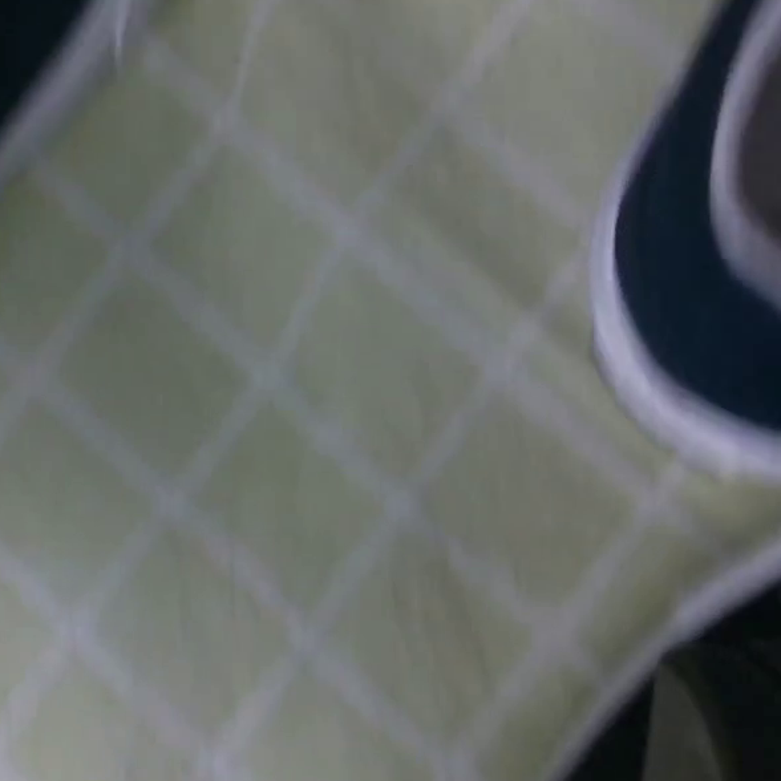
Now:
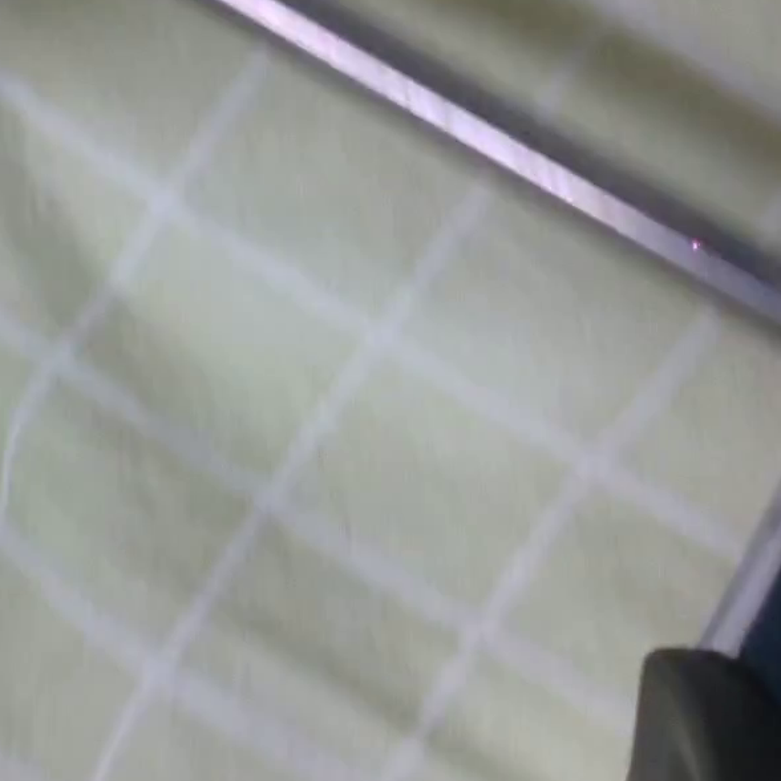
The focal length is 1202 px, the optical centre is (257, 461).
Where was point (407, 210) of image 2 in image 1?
out of view
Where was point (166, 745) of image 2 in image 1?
[345, 299]
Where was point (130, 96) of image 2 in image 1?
out of view
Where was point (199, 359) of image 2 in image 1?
out of view
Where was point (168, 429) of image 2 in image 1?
[369, 52]
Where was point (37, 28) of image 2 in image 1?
out of view
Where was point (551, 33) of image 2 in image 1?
out of view
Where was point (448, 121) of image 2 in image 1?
out of view
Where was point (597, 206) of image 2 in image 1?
out of view
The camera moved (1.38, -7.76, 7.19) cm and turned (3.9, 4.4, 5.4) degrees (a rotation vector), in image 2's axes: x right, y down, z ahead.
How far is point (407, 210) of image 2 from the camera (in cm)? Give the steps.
Match in image 1: out of view, so can't triangulate
Depth by eye ≈ 24.1 cm
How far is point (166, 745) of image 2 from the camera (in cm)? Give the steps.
Match in image 1: (345, 299)
Lens distortion: small
With the camera's turn undone = (345, 299) rotated by (-3.9, -4.4, -5.4) degrees = (241, 379)
Parallax in y = 379 - 745 = -366 px
Pixels from centre = 379 - 461 = -82 px
Depth = (focal length · move down - pixels from centre · move ahead) / parallax = (1202 · (-7.76) - (-82) · 7.19) / (-366) = (-9327.52 - (-589.58)) / (-366) = -8737.94 / (-366) = 23.9 cm
